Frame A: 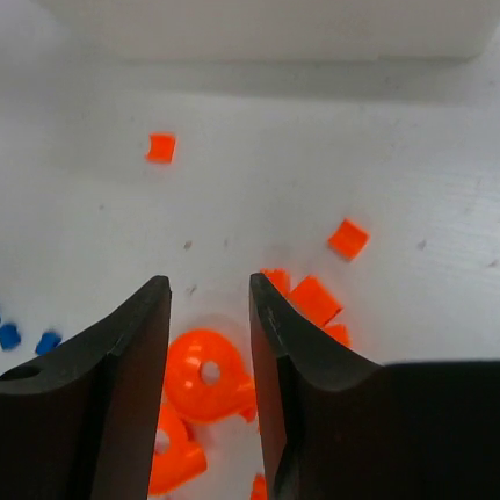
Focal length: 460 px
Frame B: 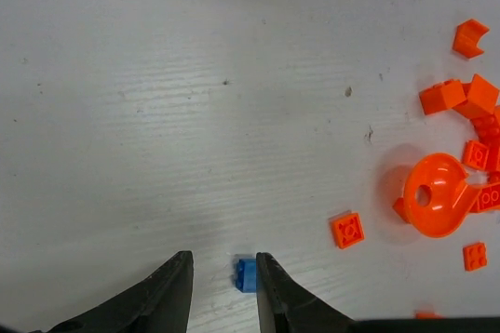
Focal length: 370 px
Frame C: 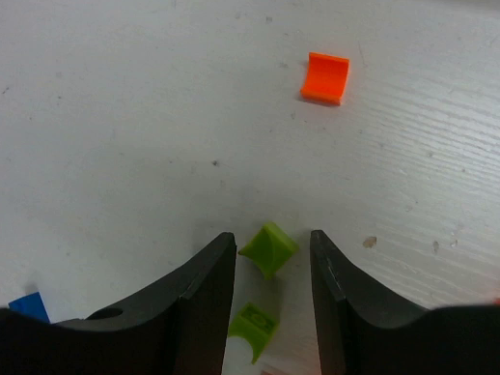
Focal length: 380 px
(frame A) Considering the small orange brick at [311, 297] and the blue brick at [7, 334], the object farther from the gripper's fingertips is the blue brick.
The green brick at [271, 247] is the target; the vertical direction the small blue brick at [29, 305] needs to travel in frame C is up.
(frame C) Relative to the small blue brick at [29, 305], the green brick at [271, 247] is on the right in the image.
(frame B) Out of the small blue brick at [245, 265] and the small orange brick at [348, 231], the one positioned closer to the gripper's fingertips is the small blue brick.
